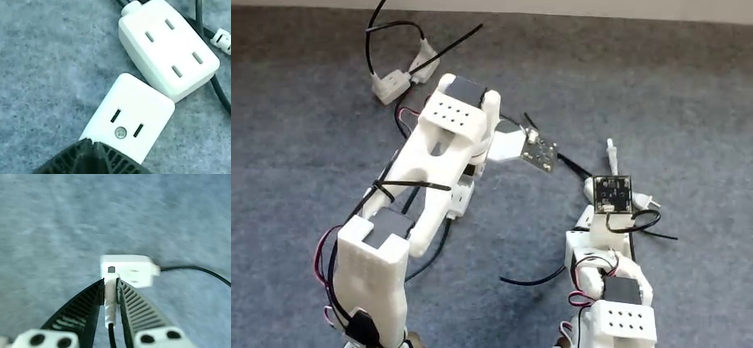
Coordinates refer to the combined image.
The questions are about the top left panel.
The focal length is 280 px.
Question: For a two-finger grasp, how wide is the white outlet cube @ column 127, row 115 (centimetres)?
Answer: 2.7

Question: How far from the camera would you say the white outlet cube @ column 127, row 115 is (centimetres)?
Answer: 11.5

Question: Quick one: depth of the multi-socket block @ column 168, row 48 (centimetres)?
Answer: 12.8

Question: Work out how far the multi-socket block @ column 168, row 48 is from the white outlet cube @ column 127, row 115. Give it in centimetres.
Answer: 3.8

